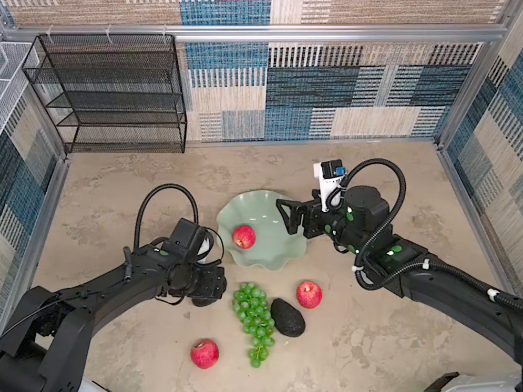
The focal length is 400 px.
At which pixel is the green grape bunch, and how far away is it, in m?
(251, 306), 0.868 m
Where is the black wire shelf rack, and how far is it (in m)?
(103, 93), 1.125 m
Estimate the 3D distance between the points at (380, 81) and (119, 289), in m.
0.91
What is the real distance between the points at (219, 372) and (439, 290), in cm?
48.4
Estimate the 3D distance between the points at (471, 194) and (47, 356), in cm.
113.6
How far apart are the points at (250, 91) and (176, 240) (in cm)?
56.3
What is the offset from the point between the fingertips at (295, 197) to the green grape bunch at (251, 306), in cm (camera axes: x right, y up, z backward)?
-9.0, -23.9, -3.8
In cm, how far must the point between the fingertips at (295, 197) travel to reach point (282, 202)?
6.1
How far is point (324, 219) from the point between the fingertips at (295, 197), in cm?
11.4
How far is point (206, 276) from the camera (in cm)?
81.4
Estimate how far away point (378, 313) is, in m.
0.89
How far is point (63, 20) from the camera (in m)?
0.95
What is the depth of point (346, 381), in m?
0.81
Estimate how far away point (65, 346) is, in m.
0.44
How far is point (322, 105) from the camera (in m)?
1.17
